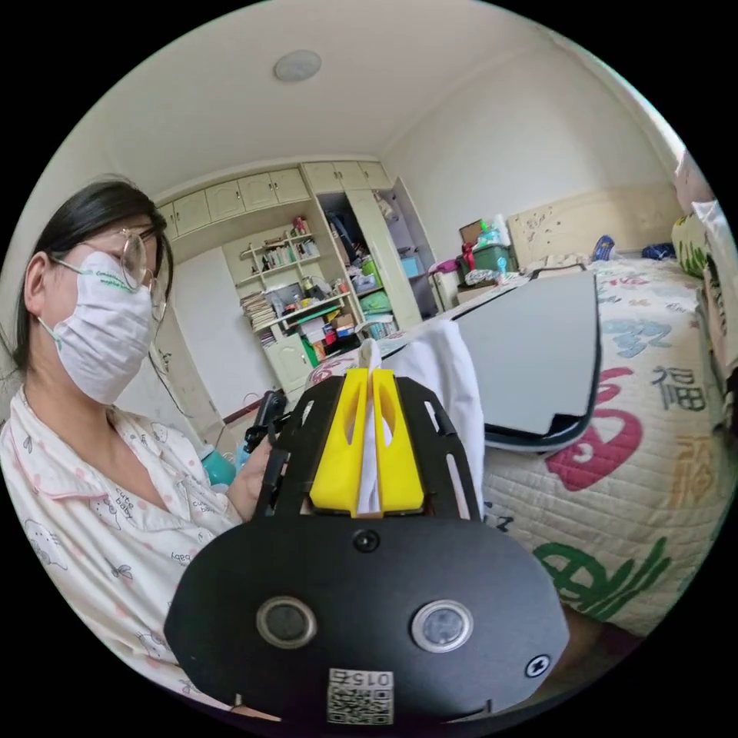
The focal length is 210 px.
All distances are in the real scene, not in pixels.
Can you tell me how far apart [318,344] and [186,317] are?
257.9 centimetres

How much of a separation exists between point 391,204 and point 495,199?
228.1 centimetres

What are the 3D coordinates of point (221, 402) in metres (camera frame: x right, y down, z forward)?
(-2.772, 0.531, 3.506)

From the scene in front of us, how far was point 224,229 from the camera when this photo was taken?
2.690 m

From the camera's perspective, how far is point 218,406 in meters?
3.490

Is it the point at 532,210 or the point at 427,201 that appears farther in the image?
the point at 427,201

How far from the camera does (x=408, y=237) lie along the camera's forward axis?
4038 mm

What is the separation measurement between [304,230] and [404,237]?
81.49 inches

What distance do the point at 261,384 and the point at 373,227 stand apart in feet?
12.024

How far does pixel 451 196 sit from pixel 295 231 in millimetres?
3000

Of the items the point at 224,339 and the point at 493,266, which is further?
the point at 224,339

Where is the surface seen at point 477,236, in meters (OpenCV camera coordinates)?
(1.813, -2.288, 2.899)

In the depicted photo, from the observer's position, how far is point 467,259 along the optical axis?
2822 millimetres

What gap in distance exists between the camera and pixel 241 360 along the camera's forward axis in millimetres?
3612

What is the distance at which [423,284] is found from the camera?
4.252 m

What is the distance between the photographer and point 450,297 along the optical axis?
330.2 cm

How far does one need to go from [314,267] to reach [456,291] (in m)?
2.708

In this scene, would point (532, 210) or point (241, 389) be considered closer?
point (532, 210)

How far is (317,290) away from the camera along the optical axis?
12.069ft

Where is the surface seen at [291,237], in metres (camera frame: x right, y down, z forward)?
(-1.454, -2.592, 3.495)

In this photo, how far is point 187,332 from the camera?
3.074 metres
